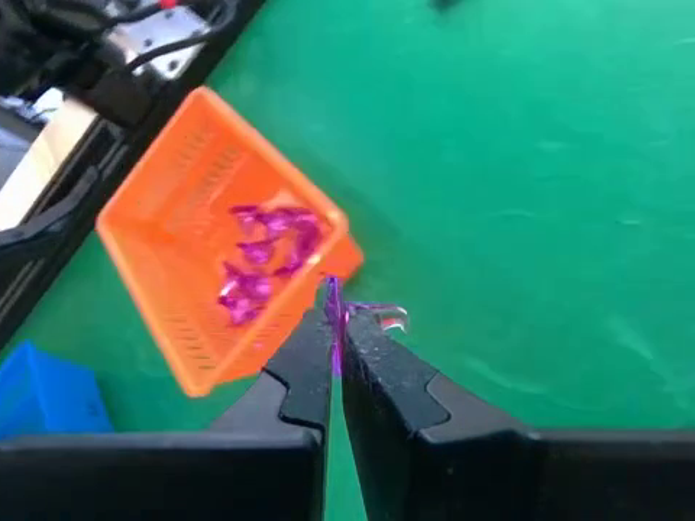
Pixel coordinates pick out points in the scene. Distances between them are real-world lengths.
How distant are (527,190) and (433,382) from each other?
7.29 inches

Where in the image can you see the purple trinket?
(332, 307)

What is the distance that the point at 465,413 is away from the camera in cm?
6.5

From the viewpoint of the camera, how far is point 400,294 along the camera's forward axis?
0.817 ft

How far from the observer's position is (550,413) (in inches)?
8.07

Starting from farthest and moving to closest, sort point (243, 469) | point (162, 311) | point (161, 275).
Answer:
point (161, 275) → point (162, 311) → point (243, 469)

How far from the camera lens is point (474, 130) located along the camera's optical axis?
0.839 ft

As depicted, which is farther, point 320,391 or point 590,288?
point 590,288

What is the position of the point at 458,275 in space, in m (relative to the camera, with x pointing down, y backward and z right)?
(0.007, -0.239, 0.054)

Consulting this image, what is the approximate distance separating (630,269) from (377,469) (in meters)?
0.174

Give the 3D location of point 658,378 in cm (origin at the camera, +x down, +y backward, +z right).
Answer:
(4.5, -19.3, 11.9)

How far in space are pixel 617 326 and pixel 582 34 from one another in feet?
0.475

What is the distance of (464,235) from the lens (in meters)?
0.243

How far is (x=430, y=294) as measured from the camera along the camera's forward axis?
0.794ft

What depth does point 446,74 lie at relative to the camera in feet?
0.895

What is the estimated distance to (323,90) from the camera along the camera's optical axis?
1.025 ft

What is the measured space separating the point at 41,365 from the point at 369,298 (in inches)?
8.60
